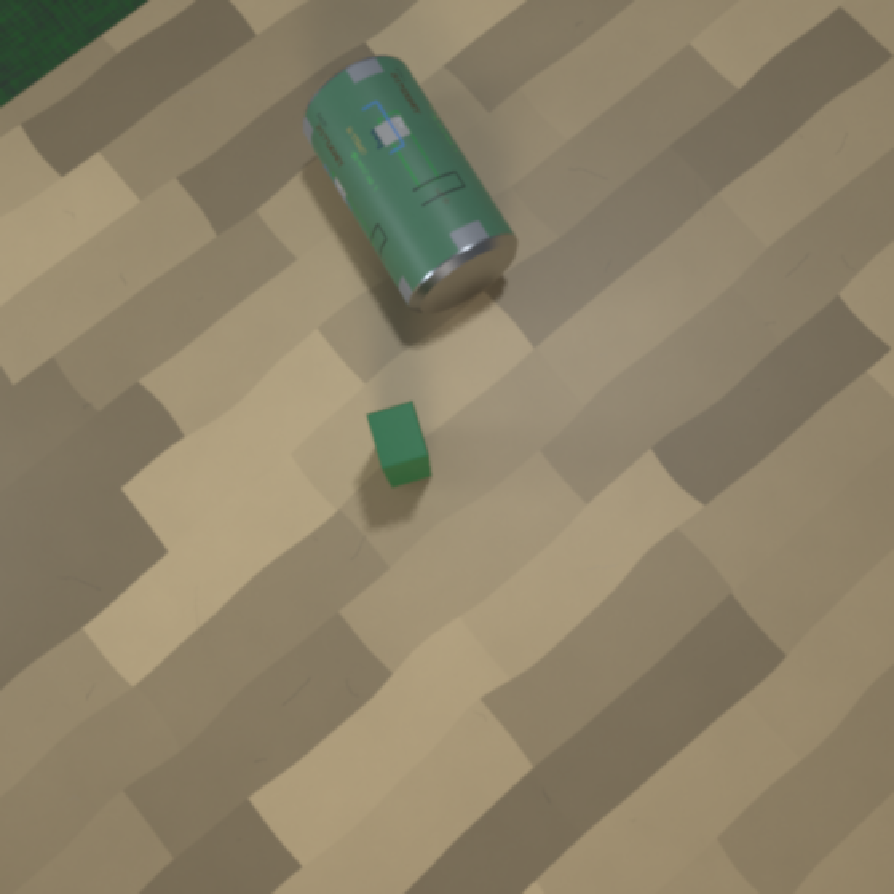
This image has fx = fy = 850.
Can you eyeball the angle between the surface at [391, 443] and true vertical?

Around 90 degrees.

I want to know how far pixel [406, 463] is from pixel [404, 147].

Around 16 cm.

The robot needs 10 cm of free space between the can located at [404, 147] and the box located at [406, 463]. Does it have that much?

Nope.

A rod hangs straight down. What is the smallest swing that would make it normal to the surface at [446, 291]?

Around 90 degrees.

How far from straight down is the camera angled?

Around 10 degrees.

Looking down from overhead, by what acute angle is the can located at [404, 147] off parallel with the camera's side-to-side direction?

Around 59 degrees.

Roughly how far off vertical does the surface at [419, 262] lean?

Around 49 degrees.

